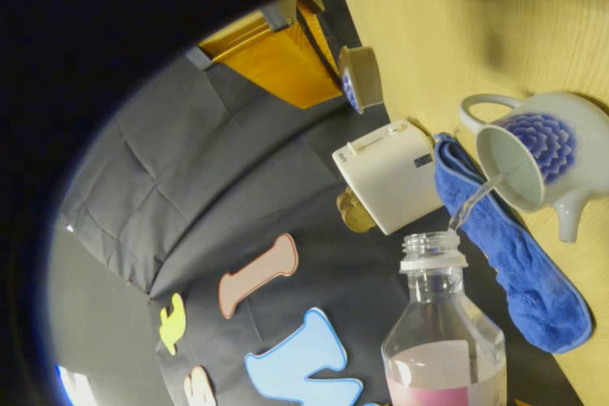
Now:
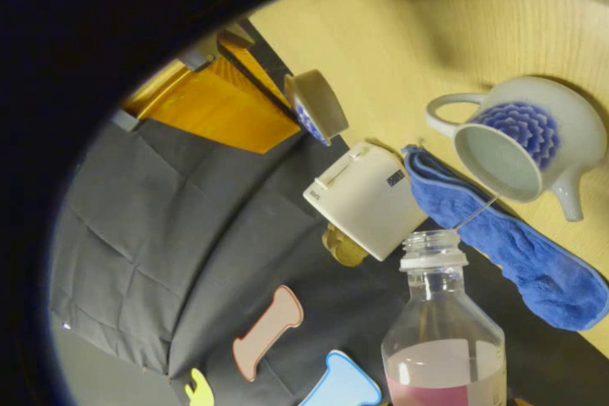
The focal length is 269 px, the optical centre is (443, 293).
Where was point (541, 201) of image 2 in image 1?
[545, 215]
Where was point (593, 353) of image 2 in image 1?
[561, 378]
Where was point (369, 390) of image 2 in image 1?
[336, 354]
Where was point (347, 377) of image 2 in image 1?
[319, 336]
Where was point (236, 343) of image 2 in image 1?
[225, 278]
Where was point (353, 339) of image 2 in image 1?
[337, 303]
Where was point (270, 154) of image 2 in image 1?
[311, 111]
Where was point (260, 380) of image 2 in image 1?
[236, 319]
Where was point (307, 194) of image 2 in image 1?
[336, 155]
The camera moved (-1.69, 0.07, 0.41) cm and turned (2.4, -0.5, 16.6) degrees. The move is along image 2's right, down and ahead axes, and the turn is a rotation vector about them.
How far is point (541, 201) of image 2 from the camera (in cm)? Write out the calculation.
Match in image 1: (545, 215)
Lens distortion: too large to triangulate
Estimated depth ≈ 24.9 cm
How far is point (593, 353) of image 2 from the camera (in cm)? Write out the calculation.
Match in image 1: (561, 378)
Lens distortion: too large to triangulate
Estimated depth ≈ 48.6 cm
